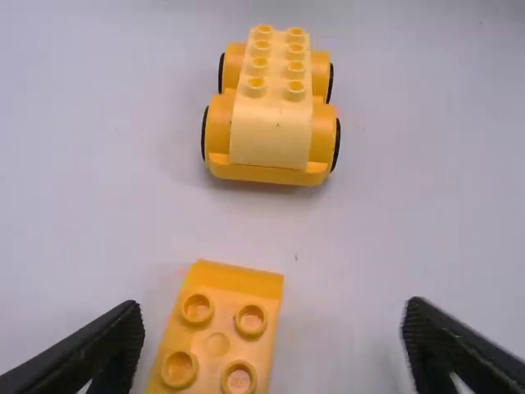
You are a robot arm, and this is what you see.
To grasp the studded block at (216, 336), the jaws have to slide left.
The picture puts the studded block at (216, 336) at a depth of 9.2 centimetres.
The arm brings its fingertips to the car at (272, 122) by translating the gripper 0.1 centimetres right, 4.4 centimetres up and 5.7 centimetres forward.
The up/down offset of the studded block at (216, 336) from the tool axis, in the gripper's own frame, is 0.3 centimetres down.
